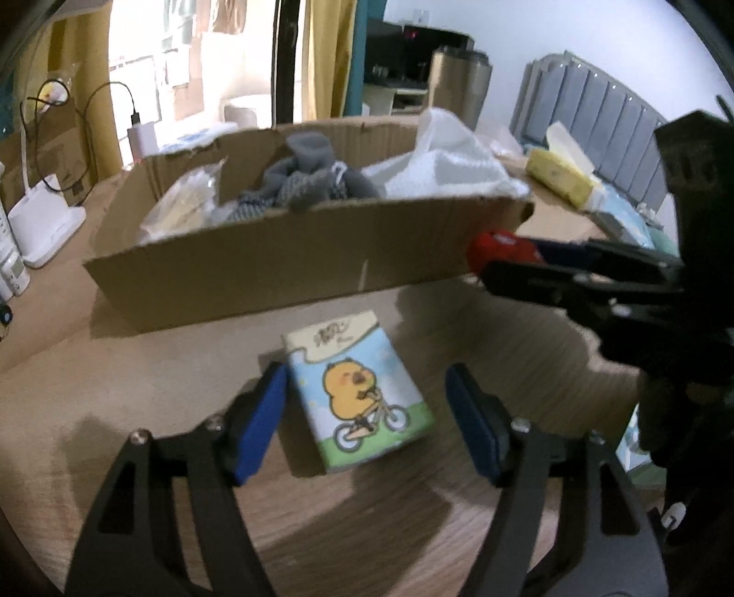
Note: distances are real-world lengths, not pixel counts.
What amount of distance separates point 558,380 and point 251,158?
267mm

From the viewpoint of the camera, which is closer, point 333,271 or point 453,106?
point 333,271

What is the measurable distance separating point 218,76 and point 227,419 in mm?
2656

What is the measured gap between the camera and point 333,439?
0.091m

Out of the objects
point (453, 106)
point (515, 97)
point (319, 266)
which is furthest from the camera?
point (515, 97)

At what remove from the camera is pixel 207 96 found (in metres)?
1.622

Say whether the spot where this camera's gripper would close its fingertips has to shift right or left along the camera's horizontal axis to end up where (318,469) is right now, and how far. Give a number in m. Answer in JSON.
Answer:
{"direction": "left", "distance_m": 0.020}

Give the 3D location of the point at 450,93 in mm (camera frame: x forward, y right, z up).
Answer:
(294, 116, 274)

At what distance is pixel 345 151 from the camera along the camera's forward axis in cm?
21.3

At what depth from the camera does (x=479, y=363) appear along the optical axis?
0.144 metres

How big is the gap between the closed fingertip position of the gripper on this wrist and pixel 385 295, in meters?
0.055

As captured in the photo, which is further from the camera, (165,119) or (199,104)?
(199,104)

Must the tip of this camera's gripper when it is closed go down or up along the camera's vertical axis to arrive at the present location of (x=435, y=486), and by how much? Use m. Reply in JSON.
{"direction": "down", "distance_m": 0.049}

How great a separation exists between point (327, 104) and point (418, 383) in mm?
1014

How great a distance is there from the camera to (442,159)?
0.616 feet

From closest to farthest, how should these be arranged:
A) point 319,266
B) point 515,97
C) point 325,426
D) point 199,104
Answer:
point 325,426, point 319,266, point 515,97, point 199,104

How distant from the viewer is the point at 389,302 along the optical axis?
16.8 centimetres

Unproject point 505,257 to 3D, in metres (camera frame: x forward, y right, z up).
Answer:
(0.125, 0.069, 0.019)

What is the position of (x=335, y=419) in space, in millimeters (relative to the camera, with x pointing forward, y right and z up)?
(96, -11, -45)

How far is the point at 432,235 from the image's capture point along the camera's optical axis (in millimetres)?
142

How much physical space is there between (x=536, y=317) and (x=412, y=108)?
56.88 inches

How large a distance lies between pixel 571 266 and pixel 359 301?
131mm

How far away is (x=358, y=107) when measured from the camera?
96.8 centimetres

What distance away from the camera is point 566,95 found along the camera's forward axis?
1.182 metres

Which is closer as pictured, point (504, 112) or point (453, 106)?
point (453, 106)

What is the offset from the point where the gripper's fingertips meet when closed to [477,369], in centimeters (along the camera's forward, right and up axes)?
(1.2, 6.2, -0.5)

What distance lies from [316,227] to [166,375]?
11.2cm
